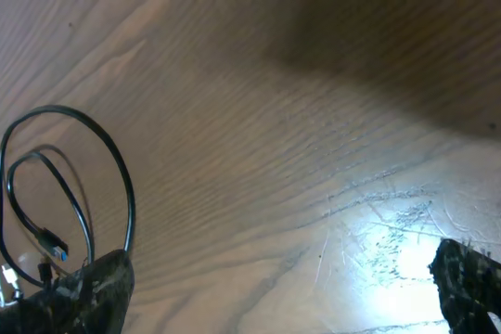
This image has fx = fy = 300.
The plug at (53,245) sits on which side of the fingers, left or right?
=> left
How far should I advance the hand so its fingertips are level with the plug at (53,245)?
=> 6.9in
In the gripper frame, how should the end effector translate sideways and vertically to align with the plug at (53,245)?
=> left by 9.2in and down by 5.3in
